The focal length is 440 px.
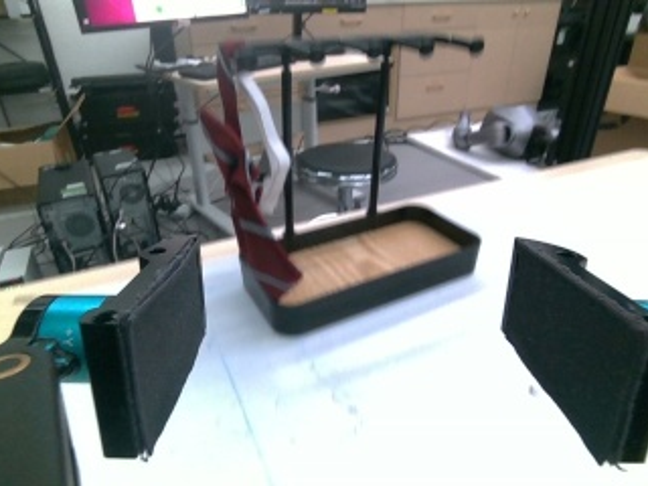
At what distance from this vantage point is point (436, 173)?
7.916ft

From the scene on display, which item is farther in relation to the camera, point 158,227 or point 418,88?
point 418,88

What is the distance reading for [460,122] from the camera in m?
2.783

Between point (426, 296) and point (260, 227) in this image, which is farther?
point (426, 296)

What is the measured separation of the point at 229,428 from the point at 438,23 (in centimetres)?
313.5

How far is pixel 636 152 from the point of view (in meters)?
0.747

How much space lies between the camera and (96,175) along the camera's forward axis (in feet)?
5.059

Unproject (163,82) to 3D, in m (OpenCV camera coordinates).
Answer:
(-0.931, -0.930, 2.506)

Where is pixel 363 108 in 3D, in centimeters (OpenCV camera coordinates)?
(26.3, -90.4, 295.7)

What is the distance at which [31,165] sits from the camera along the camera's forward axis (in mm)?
2032

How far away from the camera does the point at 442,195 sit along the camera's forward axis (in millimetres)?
592

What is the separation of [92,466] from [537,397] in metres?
0.264

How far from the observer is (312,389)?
28.3 centimetres

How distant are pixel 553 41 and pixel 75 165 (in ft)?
11.289

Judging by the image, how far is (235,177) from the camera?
284 millimetres

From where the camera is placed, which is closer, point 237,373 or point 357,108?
point 237,373

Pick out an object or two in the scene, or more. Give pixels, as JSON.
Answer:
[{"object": "tie", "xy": [250, 217]}]

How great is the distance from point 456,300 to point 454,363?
0.241 feet
